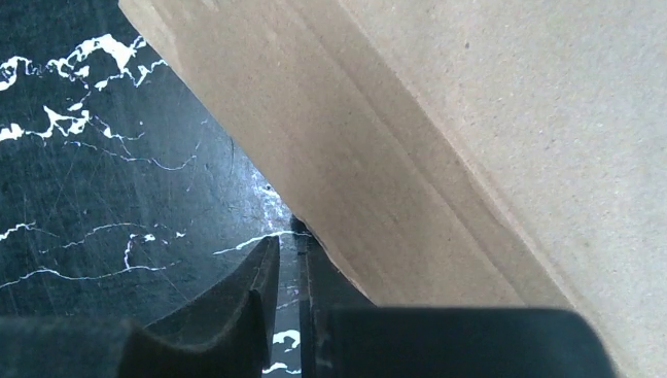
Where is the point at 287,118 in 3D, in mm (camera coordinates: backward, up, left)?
(-148, 23, 15)

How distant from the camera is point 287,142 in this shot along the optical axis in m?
0.150

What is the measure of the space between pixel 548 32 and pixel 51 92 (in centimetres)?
18.0

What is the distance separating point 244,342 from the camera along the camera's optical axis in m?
0.080

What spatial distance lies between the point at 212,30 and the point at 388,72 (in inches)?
2.39

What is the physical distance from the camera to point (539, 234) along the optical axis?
152mm

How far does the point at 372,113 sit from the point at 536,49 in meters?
0.055

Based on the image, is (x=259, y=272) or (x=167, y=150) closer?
(x=259, y=272)

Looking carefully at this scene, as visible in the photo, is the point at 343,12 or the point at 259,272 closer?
the point at 259,272

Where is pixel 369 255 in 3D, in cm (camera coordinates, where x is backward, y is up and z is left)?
(-15.5, -2.3, -1.2)

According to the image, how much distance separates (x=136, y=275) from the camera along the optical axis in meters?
0.181

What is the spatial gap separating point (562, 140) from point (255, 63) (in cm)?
10.3

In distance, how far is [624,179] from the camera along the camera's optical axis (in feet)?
0.487

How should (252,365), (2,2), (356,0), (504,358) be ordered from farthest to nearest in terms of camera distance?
(2,2) → (356,0) → (252,365) → (504,358)

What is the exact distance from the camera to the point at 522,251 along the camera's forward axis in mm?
154

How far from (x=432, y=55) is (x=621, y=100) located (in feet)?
0.200

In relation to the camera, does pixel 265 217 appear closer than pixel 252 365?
No

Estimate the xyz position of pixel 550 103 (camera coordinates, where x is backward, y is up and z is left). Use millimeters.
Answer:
(-146, 27, -69)

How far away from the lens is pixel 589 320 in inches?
6.20

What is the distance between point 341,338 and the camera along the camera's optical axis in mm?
40

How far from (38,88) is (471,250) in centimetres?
17.5

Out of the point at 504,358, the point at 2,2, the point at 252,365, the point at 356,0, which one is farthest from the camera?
the point at 2,2

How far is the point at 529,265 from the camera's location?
154 mm
